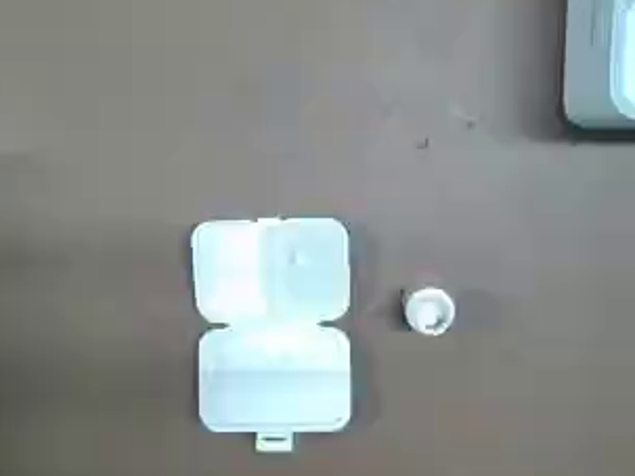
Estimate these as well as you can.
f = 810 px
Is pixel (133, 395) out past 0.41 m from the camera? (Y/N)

Y.

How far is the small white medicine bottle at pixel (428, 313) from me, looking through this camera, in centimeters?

About 55.5 cm from the camera.

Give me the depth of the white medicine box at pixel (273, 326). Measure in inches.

Roughly 23.0 in from the viewpoint.

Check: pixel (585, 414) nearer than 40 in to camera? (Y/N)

Y.

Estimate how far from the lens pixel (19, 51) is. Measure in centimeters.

Somewhere near 58.7 cm.

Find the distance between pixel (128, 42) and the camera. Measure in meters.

0.586 m or so.

